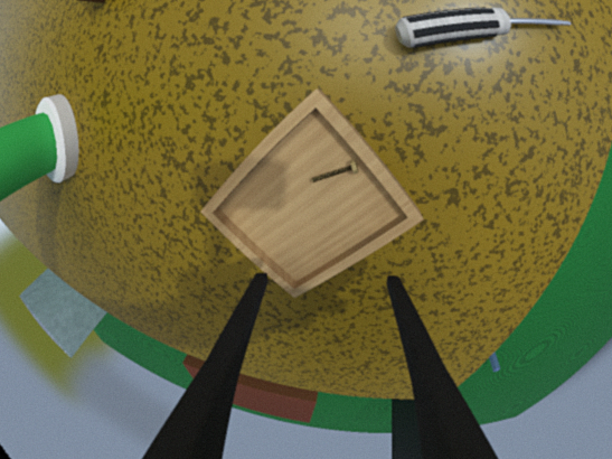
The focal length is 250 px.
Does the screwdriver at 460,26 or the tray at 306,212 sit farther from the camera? The tray.
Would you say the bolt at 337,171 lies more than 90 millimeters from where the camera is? Yep.
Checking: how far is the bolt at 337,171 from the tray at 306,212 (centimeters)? ~3.2 centimeters.
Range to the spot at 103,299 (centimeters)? ~29.7 centimeters.
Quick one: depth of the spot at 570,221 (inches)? ~4.2 inches.
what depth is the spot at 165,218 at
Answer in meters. ~0.172 meters.
